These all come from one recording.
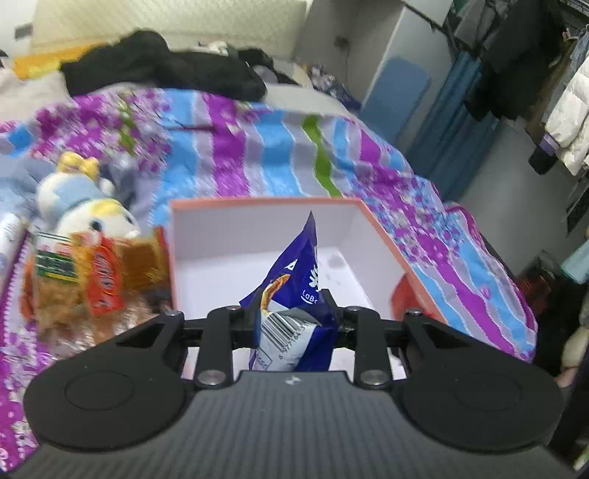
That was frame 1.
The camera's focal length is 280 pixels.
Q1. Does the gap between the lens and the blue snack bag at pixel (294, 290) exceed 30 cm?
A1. no

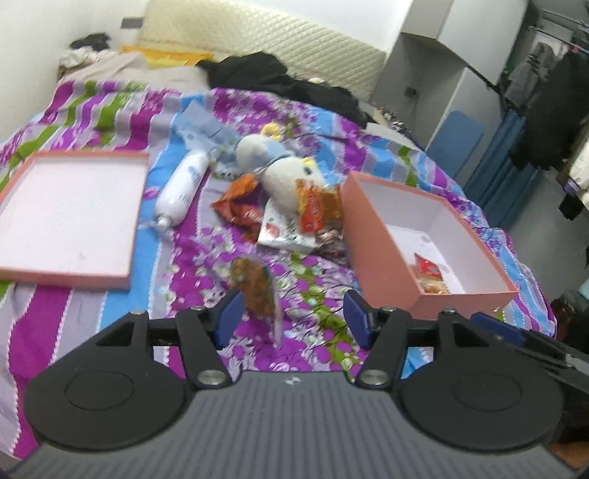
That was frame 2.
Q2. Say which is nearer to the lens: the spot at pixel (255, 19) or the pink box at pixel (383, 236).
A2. the pink box at pixel (383, 236)

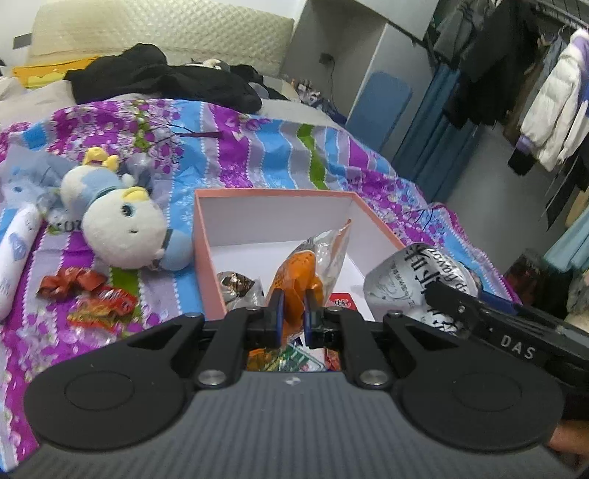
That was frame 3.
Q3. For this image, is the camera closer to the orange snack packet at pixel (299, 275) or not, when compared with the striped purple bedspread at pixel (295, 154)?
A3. yes

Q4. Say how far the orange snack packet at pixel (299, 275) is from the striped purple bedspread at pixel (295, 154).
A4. roughly 63 cm

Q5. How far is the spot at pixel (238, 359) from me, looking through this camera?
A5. roughly 7 cm

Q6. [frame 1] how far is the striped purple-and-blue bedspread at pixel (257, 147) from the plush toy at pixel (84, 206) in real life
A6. roughly 41 cm

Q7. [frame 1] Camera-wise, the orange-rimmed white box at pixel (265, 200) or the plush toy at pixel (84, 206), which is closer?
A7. the plush toy

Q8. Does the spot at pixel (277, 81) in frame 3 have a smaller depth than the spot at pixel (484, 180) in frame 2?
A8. yes

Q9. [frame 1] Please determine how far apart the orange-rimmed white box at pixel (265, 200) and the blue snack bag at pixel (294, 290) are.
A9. roughly 28 cm

